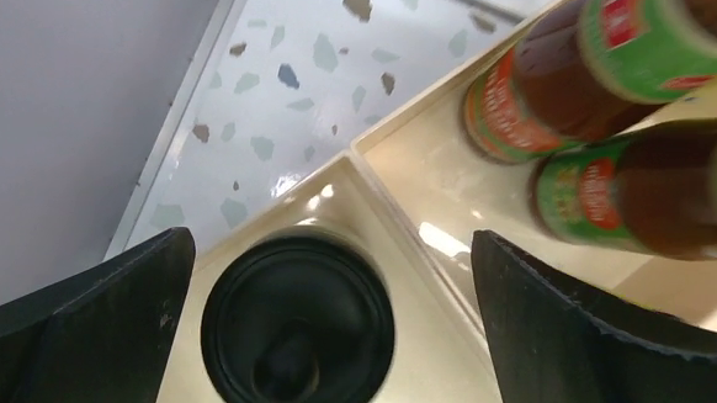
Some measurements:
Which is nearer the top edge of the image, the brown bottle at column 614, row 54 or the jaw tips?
The brown bottle at column 614, row 54 is closer to the top edge than the jaw tips.
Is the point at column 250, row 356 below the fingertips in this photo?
Yes.
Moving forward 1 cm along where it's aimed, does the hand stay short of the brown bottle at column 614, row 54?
yes
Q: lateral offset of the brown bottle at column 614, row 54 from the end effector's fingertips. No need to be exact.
My estimate is 3 in to the right.
